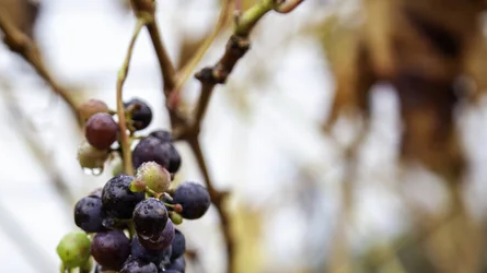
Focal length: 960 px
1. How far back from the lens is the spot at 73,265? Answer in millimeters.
319 mm
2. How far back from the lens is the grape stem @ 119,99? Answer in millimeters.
313 mm
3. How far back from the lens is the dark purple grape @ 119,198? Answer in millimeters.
296 mm
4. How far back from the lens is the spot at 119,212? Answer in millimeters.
300 mm
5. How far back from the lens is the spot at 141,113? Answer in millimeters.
329 mm
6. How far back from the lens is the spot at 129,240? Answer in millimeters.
311 mm
